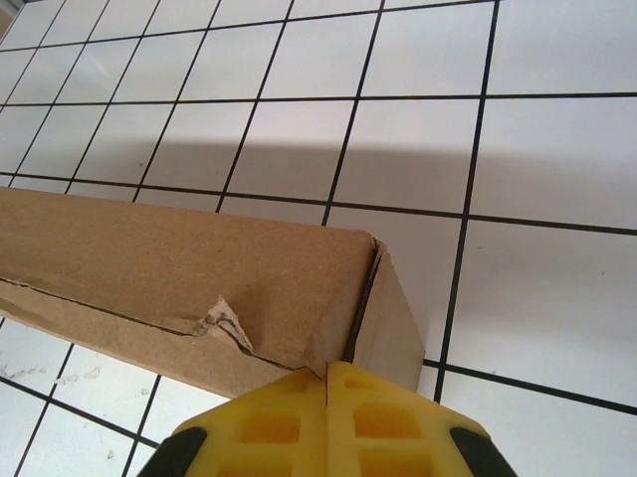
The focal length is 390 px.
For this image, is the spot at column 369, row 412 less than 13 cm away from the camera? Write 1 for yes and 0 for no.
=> 1
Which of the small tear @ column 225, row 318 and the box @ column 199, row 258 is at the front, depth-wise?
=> the small tear
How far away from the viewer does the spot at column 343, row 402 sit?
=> about 7.1 cm
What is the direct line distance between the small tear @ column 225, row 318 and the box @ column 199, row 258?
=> about 3.0 cm
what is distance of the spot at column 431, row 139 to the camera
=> about 29.6 cm
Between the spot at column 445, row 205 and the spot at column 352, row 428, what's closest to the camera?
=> the spot at column 352, row 428
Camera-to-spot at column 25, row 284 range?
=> about 12.9 cm
